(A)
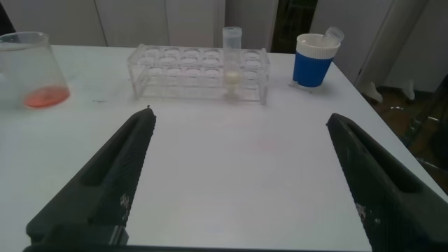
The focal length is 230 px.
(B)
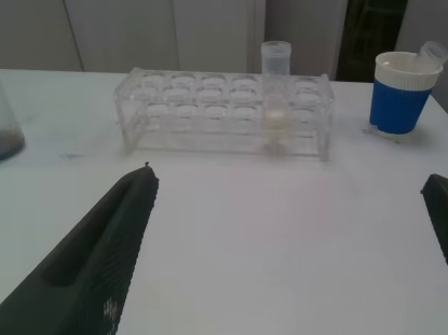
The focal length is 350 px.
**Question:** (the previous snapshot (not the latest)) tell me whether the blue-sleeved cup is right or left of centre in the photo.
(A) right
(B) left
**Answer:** A

